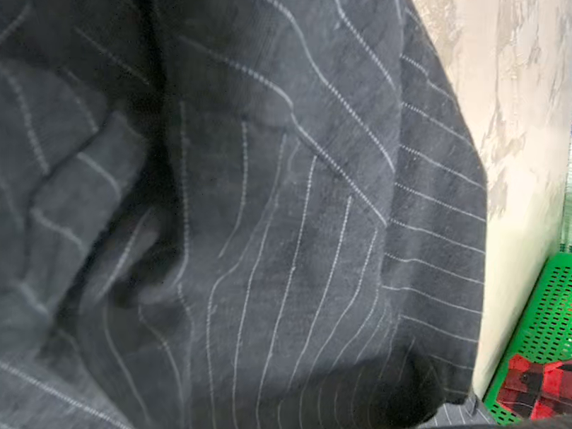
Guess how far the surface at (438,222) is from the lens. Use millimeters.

The depth is 206 millimeters.

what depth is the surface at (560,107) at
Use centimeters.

Roughly 48.7 centimeters from the viewpoint.

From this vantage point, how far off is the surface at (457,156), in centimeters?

20.0 centimeters or so.

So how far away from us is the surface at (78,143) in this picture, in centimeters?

About 7.9 centimeters from the camera.

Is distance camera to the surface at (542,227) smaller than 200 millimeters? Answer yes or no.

no

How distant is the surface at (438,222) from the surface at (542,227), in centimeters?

Straight line: 47.5 centimeters.

